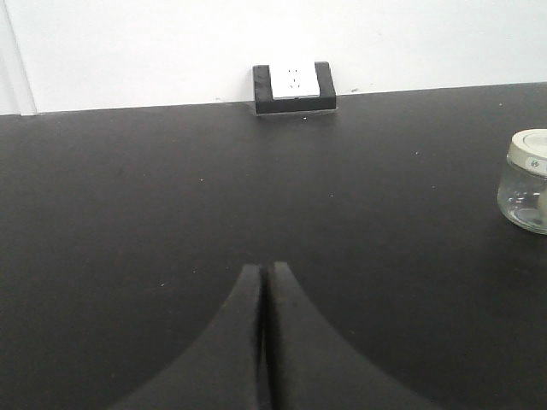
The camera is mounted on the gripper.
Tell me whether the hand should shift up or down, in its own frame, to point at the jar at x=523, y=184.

down

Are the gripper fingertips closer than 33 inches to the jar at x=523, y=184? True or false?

true

